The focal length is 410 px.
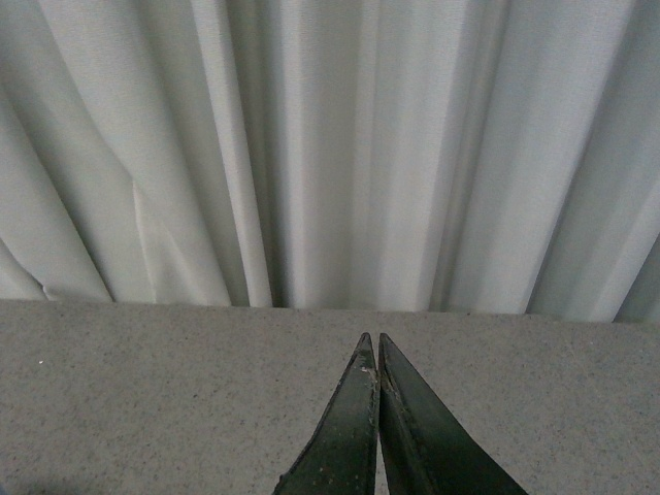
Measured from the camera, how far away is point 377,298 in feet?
1.852

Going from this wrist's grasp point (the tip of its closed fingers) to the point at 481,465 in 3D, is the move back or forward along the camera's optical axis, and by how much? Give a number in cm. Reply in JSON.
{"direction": "back", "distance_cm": 3.8}

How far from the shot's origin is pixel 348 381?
0.263 ft

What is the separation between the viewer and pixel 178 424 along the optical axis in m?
0.382

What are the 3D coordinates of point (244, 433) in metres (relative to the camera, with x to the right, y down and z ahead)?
(-0.078, 0.166, 0.373)

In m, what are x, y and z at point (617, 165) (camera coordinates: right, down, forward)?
(0.316, -0.096, 0.448)

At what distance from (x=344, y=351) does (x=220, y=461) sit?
6.76 inches

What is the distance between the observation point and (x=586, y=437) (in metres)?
0.372

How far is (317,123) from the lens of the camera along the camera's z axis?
0.410 metres

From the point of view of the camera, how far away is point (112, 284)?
0.533 metres

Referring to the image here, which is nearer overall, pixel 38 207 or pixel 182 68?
pixel 182 68

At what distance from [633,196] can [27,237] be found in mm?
668

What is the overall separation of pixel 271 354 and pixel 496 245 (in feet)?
0.972

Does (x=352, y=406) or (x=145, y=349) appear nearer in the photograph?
(x=352, y=406)

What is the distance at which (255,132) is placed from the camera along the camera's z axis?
436 millimetres

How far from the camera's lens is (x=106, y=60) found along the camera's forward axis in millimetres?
338

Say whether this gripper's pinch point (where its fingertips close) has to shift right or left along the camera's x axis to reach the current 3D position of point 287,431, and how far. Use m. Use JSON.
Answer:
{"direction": "left", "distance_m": 0.048}

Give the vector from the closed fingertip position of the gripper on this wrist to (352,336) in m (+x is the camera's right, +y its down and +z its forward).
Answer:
(0.017, 0.076, 0.382)

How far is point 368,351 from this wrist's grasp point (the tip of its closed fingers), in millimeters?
8

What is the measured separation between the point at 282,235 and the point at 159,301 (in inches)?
7.21

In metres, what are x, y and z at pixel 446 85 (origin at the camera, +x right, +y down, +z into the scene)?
(0.105, -0.152, 0.372)

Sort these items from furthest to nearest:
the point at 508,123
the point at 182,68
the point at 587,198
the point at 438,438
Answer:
the point at 587,198 → the point at 508,123 → the point at 182,68 → the point at 438,438

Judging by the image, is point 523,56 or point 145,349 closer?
point 523,56

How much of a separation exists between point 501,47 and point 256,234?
12.82 inches

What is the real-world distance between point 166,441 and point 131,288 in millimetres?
237

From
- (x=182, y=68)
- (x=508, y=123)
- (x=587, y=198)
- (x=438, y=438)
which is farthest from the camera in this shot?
(x=587, y=198)

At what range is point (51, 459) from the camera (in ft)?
1.158
